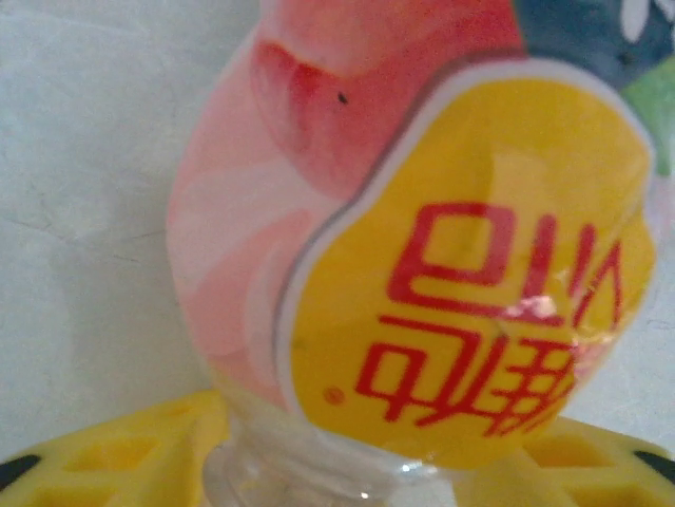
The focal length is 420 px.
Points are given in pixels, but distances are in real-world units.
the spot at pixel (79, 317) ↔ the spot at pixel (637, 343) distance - 0.165 m
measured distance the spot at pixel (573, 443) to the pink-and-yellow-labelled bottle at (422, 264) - 0.045 m
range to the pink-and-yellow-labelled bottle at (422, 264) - 0.050 m
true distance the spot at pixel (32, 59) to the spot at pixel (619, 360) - 0.179 m
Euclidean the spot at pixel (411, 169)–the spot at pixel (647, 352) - 0.138 m
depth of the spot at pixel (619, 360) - 0.136 m
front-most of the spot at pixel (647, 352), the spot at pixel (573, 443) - The spot at pixel (573, 443)
